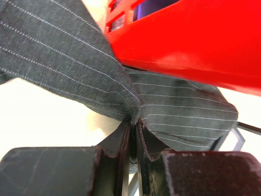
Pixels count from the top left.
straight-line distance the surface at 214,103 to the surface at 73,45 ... 6 in
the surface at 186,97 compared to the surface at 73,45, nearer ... the surface at 73,45
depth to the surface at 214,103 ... 8 in
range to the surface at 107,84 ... 5 in
